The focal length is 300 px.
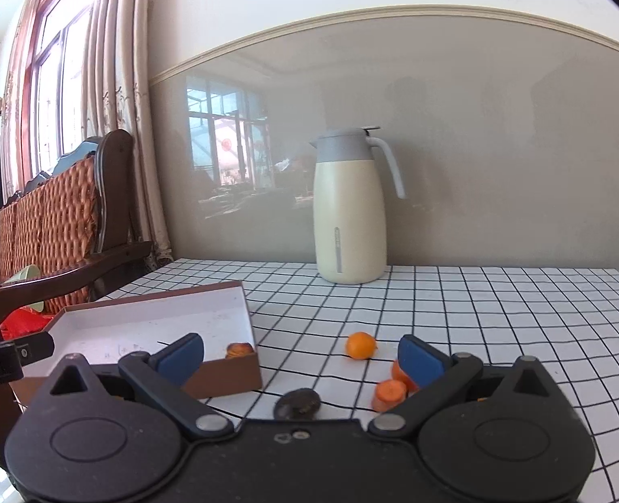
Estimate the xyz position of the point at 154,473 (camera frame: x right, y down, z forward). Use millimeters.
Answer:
(-26, 38, 36)

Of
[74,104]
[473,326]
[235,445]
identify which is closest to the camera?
[235,445]

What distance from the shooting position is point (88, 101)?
28.09 inches

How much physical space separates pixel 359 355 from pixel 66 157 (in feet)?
3.737

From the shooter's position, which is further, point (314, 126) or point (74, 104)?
point (74, 104)

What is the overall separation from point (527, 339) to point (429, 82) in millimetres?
498

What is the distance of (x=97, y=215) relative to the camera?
66.4cm

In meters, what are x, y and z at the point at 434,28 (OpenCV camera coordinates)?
(0.263, -0.469, 0.463)

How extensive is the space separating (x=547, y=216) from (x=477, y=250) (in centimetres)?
18.3

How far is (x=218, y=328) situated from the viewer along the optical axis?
40.9 centimetres

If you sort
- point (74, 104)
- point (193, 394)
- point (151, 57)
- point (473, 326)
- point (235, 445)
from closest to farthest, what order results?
point (235, 445), point (193, 394), point (473, 326), point (151, 57), point (74, 104)

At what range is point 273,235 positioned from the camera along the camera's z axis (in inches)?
28.19

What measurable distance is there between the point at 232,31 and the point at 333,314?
0.730 meters

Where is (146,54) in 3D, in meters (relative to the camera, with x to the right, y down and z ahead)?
(-0.483, -0.604, 0.667)

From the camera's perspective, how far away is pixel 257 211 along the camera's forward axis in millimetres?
715

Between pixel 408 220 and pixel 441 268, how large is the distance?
0.119 metres

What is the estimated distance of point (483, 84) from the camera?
466 mm

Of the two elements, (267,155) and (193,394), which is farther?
(267,155)

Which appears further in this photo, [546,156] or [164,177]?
[164,177]

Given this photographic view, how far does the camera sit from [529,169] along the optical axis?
0.477 metres

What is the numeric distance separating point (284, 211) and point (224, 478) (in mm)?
665

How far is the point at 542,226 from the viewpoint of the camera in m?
0.494

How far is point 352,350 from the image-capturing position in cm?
31.5
